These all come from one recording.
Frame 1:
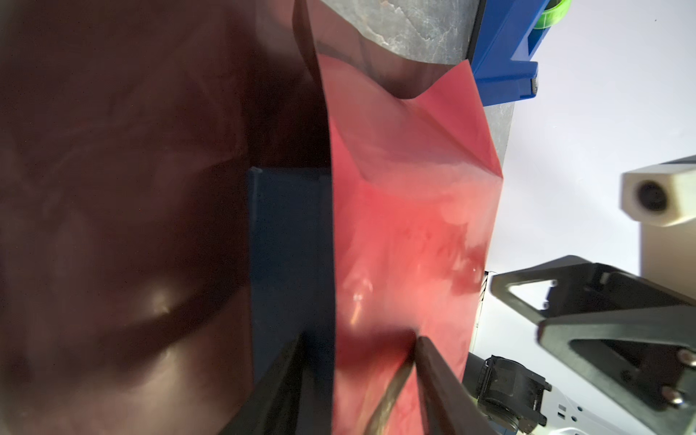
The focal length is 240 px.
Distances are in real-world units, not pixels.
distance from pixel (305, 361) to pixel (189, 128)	88 mm
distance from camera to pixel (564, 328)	140 mm
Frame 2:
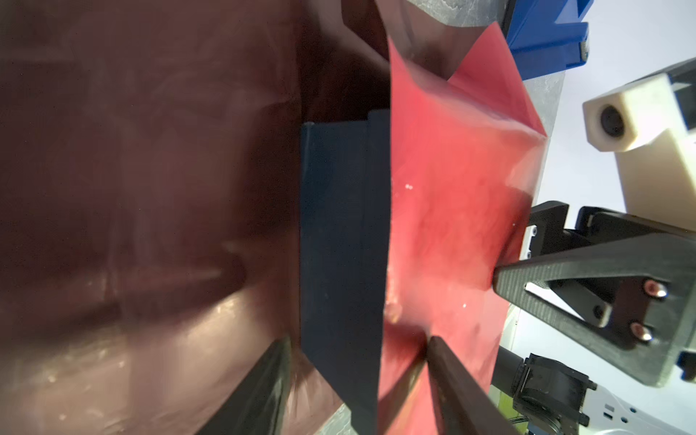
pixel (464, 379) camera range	71 mm
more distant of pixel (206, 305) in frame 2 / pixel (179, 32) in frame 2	pixel (206, 305) in frame 2
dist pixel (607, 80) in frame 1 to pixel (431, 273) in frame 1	663 mm
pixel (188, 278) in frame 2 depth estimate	103 mm
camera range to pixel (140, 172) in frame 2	85 mm
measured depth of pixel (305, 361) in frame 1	86 mm
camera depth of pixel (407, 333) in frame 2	87 mm
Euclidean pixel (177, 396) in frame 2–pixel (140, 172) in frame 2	93 mm
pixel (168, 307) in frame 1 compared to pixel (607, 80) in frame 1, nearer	pixel (168, 307) in frame 1
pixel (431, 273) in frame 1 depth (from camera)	98 mm
